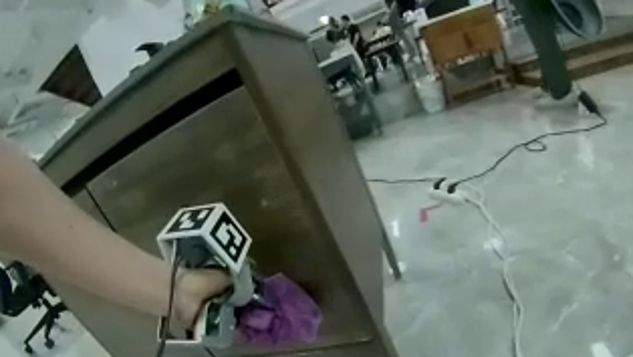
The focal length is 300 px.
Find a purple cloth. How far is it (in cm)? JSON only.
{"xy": [285, 313], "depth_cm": 45.0}
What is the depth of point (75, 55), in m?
3.276
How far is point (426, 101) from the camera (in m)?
2.588
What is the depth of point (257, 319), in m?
0.407
